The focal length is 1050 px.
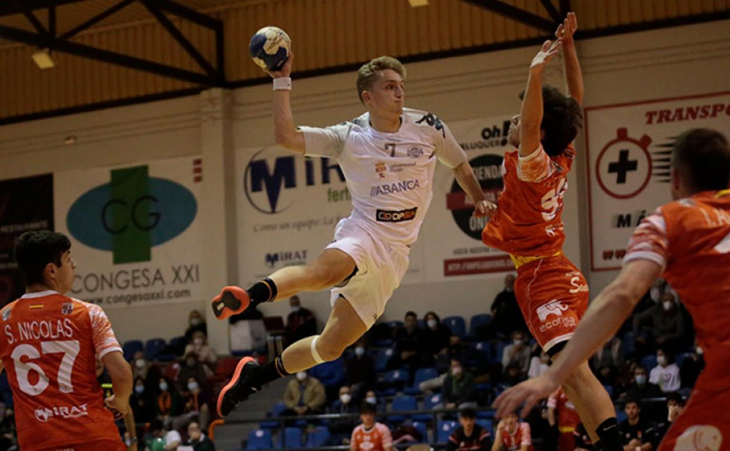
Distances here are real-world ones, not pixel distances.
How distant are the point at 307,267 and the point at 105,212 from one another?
60.9 ft

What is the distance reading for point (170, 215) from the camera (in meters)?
24.3

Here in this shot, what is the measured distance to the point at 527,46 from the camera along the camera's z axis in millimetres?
20938

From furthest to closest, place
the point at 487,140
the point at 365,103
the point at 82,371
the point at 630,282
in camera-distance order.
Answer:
the point at 487,140 > the point at 365,103 > the point at 82,371 > the point at 630,282

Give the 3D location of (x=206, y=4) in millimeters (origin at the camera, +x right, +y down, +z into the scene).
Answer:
(-3556, -4950, 23641)

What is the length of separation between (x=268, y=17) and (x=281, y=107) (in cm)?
1660

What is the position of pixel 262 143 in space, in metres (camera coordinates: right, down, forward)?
(-2.27, -1.82, 23.44)

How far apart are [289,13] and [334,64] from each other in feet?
5.17

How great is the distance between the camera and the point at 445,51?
21.7m

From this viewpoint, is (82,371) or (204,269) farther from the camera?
(204,269)

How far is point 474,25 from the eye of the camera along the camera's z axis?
70.3ft

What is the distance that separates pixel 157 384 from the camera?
20859 millimetres

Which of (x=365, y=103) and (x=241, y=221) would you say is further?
(x=241, y=221)

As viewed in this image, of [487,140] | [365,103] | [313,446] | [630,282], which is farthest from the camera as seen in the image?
[487,140]

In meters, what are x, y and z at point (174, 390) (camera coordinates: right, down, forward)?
(-3.69, 3.19, 20.41)

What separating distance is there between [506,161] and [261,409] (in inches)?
602

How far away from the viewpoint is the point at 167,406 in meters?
20.3

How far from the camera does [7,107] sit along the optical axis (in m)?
26.3

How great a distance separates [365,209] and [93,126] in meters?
18.9

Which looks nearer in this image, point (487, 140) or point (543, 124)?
point (543, 124)

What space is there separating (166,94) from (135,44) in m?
1.41

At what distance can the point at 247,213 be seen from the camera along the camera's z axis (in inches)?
930

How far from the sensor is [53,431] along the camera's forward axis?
598cm
